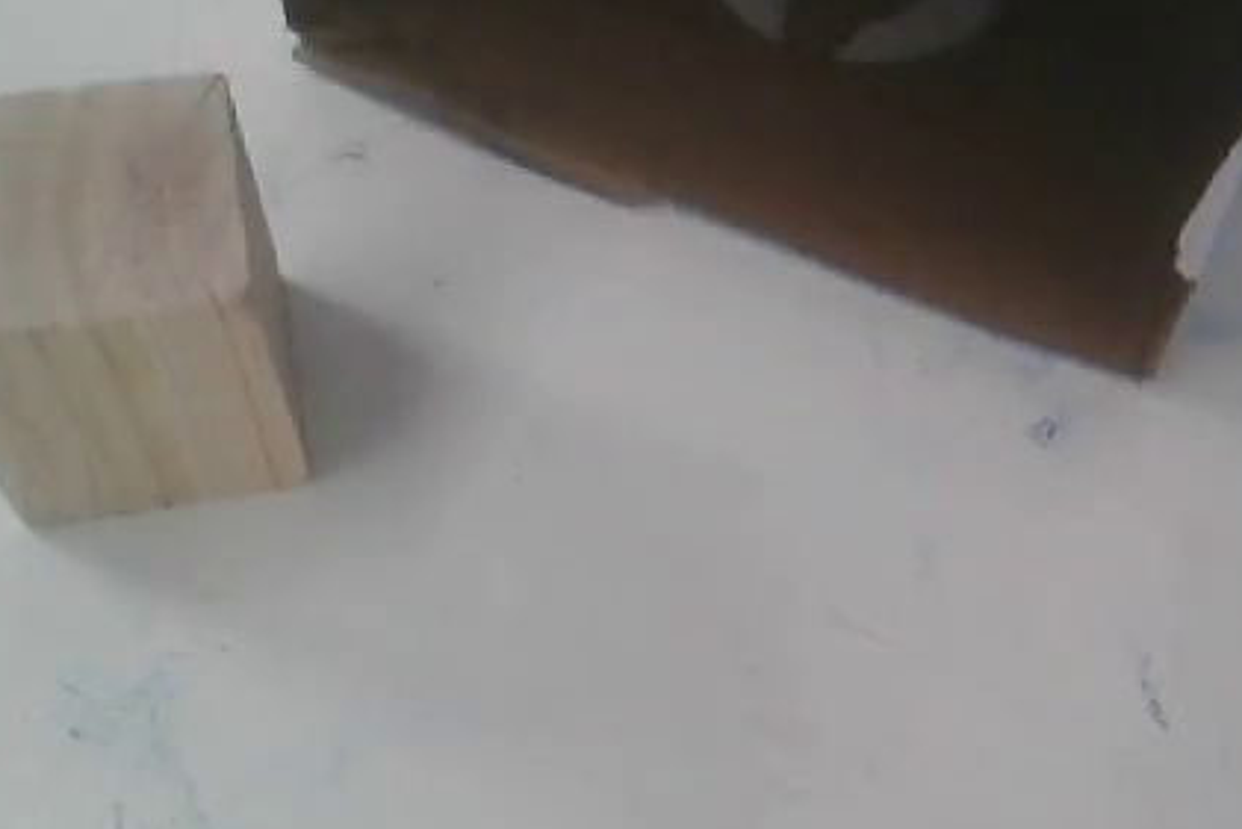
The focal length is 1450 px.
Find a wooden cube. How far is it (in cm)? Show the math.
Location: (104, 296)
Opposite edges: (62, 88), (127, 511)
Span in pixels = √((127 − 62)² + (511 − 88)²) = 428 px
Real span ≈ 8.4 cm
Depth = focal length × real span / span in pixels = 1450 × 8.4 / 428 = 28.5 cm
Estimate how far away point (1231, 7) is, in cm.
26.0
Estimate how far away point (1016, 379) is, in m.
0.342
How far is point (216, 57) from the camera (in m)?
0.380
